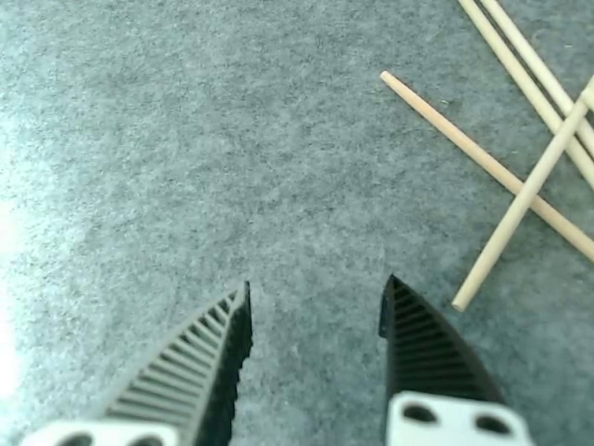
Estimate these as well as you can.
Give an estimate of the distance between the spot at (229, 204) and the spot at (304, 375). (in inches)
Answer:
About 2.9 inches.
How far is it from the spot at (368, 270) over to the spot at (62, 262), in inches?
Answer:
About 4.9 inches.
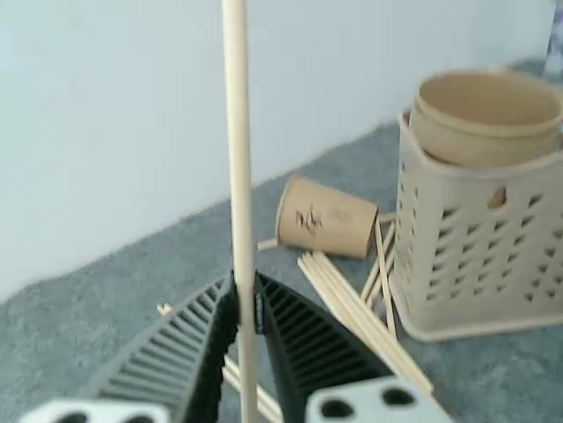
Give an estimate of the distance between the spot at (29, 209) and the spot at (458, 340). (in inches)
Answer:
About 18.9 inches.
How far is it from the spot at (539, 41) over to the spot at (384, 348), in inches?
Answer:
About 28.6 inches.
